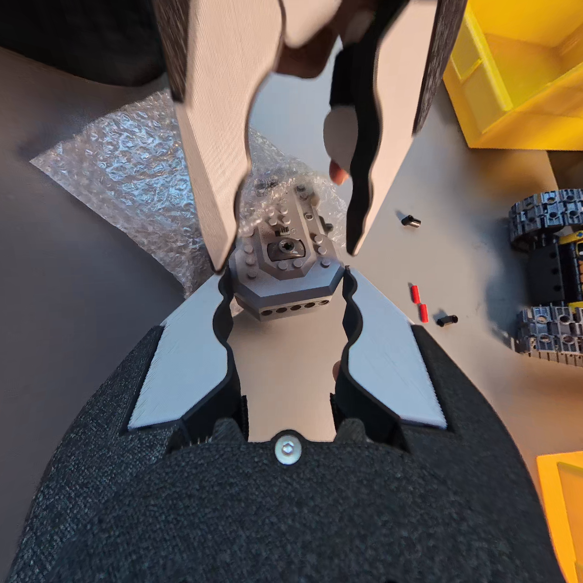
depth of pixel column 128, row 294 About 16.0 centimetres
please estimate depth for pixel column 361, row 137 About 11.4 centimetres
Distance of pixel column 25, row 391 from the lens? About 13.6 centimetres
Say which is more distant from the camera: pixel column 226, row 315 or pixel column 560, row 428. Pixel column 560, row 428
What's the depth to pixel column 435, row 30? About 9.0 centimetres
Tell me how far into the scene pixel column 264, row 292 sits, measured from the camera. About 12.5 centimetres
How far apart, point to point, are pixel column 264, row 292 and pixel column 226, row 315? About 2.9 centimetres
